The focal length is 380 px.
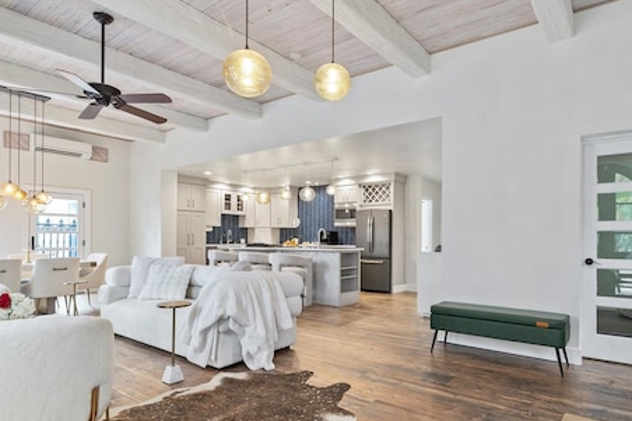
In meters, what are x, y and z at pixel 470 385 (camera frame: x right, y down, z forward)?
(1.27, 1.43, 2.91)

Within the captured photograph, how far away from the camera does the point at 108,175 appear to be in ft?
30.3

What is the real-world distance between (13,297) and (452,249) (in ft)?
12.5

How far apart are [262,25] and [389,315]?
426cm

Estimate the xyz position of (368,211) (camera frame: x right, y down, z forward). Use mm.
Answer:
(1246, 57, 8797)

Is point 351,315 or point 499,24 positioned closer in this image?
point 499,24

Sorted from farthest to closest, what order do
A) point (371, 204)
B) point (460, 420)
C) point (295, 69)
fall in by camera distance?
point (371, 204) → point (295, 69) → point (460, 420)

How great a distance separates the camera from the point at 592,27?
349 centimetres

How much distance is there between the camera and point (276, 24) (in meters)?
4.29

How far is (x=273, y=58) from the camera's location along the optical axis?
4.94 metres

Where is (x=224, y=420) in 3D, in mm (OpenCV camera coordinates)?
(-581, 1364, 2477)

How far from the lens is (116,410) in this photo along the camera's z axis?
270 centimetres

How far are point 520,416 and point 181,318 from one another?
3112 mm

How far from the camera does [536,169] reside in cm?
372

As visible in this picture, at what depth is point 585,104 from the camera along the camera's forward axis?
3480 mm

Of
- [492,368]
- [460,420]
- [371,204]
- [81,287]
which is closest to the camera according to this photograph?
[460,420]

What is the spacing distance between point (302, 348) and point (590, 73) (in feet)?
13.0

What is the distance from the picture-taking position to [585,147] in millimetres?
3589

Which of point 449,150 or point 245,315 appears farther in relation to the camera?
point 449,150

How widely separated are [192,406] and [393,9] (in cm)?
387

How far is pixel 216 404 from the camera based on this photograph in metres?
2.72

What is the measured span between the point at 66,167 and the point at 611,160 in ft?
30.8
